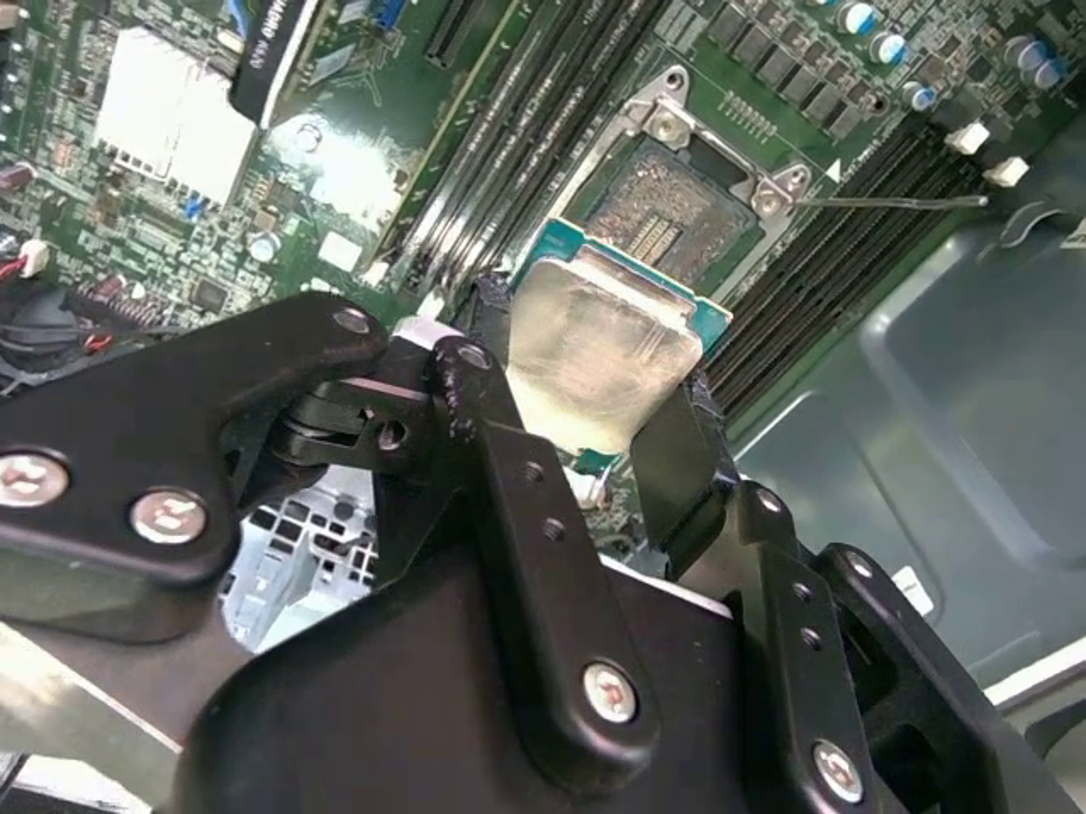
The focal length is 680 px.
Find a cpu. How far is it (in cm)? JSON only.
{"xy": [594, 348], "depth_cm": 14.4}
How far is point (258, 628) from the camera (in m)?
0.273
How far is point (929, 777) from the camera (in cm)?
8.6
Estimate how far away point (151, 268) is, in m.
0.257
